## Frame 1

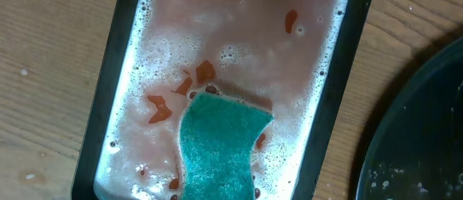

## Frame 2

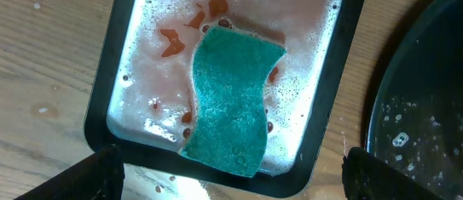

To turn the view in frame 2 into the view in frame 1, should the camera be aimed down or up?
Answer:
Up.
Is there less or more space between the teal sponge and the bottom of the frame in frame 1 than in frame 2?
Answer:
Less.
